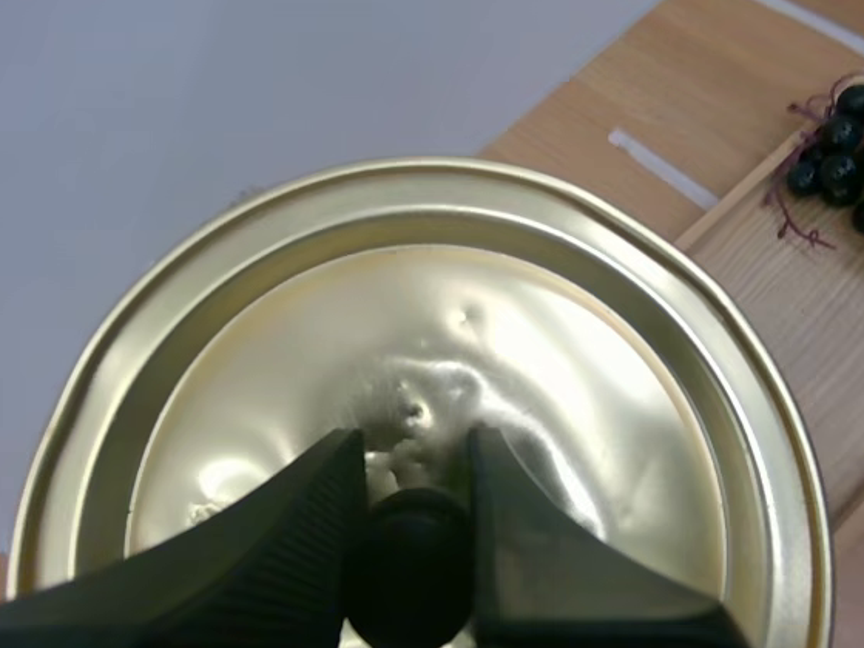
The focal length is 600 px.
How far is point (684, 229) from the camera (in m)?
0.327
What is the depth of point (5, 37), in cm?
18.3
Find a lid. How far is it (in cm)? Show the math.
Position in the image: (414, 303)
Edges: (81, 360), (804, 435)
Apparent size = √((804 - 81)² + (435 - 360)²) = 727 px
Actual size ≈ 16.5 cm
Distance from the camera = focal length · actual size / apparent size = 600 · 16.5 / 727 = 13.6 cm
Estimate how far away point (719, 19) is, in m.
0.373
